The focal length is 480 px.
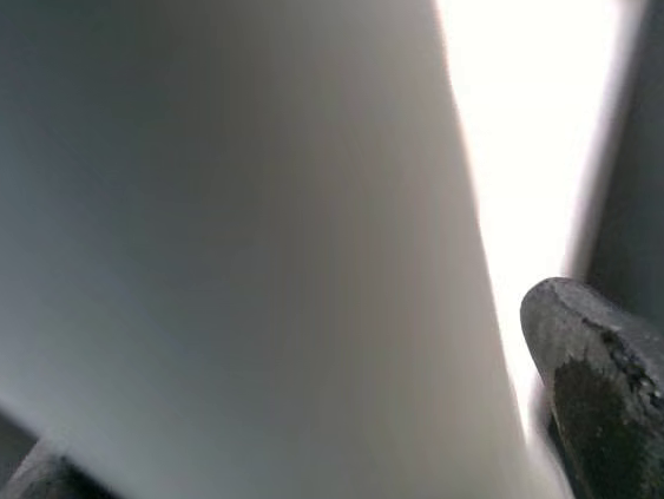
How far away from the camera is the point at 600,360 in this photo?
0.066 m

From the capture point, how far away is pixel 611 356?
6.1cm

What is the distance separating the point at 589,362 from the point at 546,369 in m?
0.016

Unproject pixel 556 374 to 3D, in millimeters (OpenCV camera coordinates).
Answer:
(37, 21, 79)

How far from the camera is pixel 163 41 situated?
0.067m

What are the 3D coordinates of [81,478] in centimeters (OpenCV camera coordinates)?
(-3.6, 3.3, 6.9)

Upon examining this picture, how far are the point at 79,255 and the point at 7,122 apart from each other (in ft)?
0.070

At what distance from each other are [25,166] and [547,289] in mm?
93

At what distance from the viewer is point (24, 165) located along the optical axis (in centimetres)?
7.0

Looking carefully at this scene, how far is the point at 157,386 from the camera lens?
0.072 m

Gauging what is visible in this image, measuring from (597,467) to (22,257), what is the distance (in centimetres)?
9.3

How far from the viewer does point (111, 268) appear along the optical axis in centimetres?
7.2

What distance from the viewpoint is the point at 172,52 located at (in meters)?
0.072

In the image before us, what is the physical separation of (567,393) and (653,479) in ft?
0.055

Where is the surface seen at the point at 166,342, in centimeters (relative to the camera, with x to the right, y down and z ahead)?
(-2.4, 1.4, 7.0)

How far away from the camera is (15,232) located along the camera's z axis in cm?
7.3

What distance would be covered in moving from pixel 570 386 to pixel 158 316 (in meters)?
0.064

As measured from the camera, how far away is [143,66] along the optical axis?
73mm
